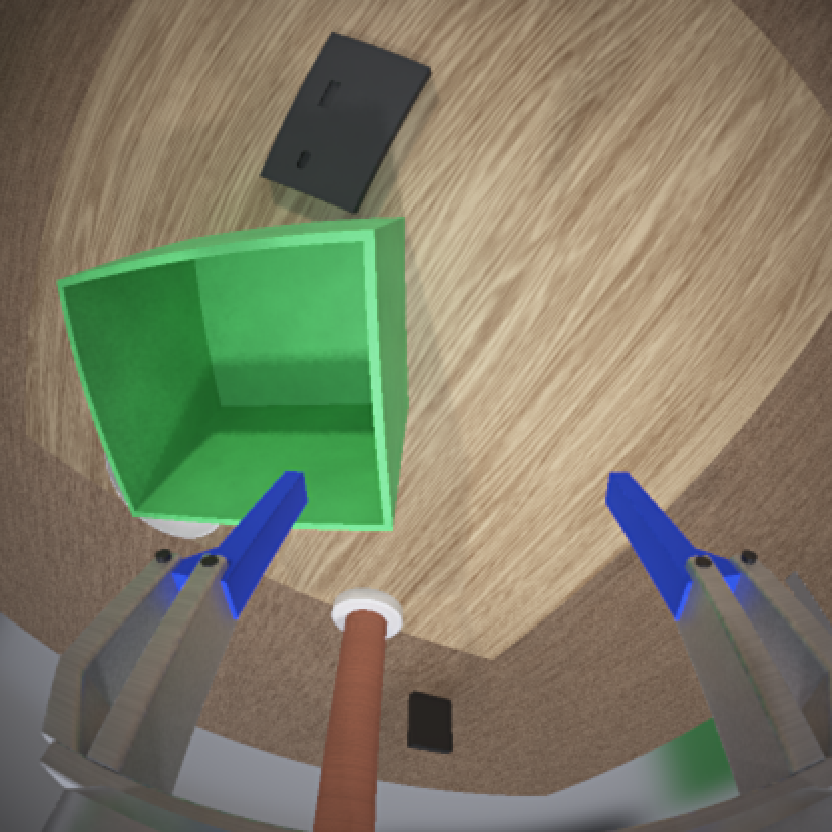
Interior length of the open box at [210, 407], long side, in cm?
17.4
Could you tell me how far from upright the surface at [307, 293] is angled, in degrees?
90
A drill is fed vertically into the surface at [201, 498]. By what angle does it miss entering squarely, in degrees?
90
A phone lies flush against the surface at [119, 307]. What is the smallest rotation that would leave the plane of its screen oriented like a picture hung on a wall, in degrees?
0
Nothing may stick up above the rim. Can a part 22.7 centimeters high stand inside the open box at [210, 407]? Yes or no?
No
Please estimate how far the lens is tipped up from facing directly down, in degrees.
28
